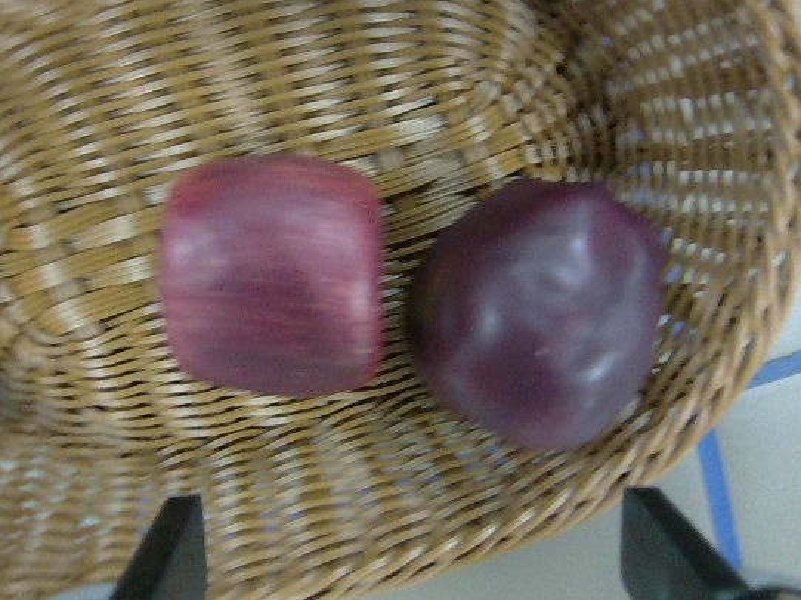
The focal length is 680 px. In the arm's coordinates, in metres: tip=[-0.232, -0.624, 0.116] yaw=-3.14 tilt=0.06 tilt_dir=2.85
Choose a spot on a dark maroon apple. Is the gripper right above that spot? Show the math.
Dark maroon apple: pixel (271, 240)
Spot straight below the gripper: (373, 374)
Error right in the picture ≈ -0.034 m
Error up in the picture ≈ 0.061 m
Picture right, in the arm's axes = (cos(yaw), sin(yaw)) = (cos(-3.14), sin(-3.14)) = (-1.000, -0.002)
Picture up, in the arm's axes = (-sin(yaw), cos(yaw)) = (0.002, -1.000)
Move = error right × picture right + error up × picture up = -0.034 × (-1.000, -0.002) + 0.061 × (0.002, -1.000) = (0.034, -0.061) m
Goal = tip + move = (-0.232, -0.624) + (0.034, -0.061) = (-0.198, -0.685) m
Length of the move = √(0.034² + (-0.061)²) = 0.070 m
Lined up (within 0.02 m)? 0.070 ≥ 0.02, so no
